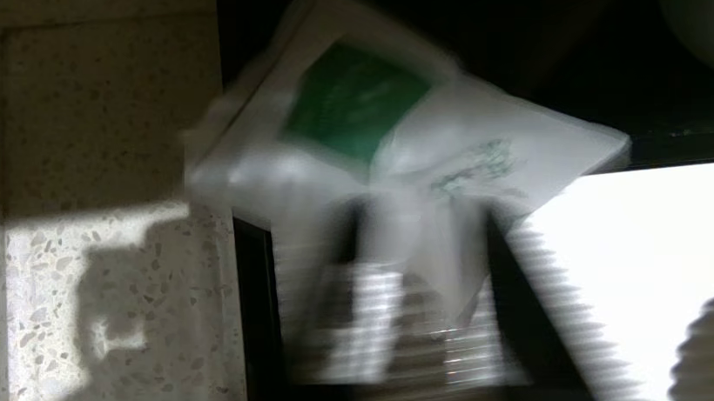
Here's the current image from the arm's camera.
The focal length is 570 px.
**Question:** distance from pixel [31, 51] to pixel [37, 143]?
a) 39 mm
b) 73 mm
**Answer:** a)

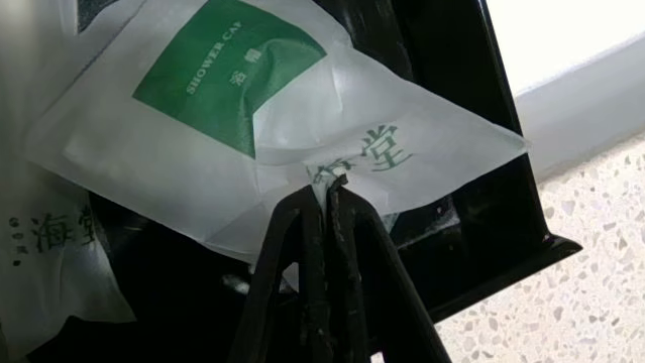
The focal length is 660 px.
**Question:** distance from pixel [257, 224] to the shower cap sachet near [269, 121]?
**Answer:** 24 mm

